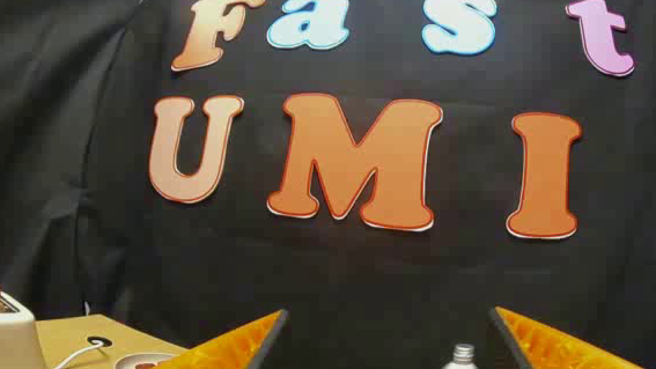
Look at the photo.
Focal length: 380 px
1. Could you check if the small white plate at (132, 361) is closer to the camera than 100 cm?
Yes.
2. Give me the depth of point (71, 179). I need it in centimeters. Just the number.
104.9
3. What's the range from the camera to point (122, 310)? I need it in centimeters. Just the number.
102.0
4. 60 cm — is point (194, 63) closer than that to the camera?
No.
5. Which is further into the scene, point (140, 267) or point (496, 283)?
point (140, 267)
